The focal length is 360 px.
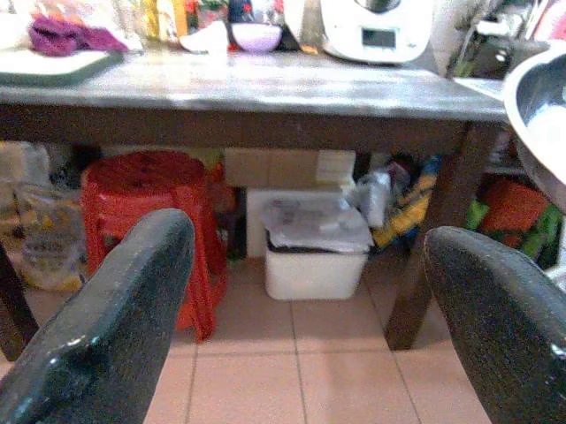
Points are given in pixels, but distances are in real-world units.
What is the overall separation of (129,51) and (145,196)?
14.62 inches

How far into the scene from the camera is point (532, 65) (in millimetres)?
209

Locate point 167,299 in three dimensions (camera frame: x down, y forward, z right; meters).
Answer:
(0.020, 0.081, -0.027)

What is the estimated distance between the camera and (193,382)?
0.924 m

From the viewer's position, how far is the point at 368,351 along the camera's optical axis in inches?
40.27

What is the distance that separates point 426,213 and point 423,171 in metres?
0.286

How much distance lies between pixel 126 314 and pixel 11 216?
125.7 cm

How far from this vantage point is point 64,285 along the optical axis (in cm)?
110.3

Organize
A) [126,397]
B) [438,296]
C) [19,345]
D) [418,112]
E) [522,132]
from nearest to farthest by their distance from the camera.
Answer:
[126,397], [438,296], [522,132], [418,112], [19,345]

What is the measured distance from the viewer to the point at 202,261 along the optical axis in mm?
882

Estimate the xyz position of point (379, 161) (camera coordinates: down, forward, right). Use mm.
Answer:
(-169, 1246, 321)

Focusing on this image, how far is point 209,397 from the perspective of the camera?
0.895 m

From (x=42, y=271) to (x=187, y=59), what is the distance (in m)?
0.765

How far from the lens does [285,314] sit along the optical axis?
3.672ft

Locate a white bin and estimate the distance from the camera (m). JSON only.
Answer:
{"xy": [314, 256], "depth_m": 1.039}

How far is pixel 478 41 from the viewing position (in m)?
1.017

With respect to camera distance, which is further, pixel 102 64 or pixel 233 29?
pixel 233 29

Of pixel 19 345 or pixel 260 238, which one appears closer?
pixel 19 345
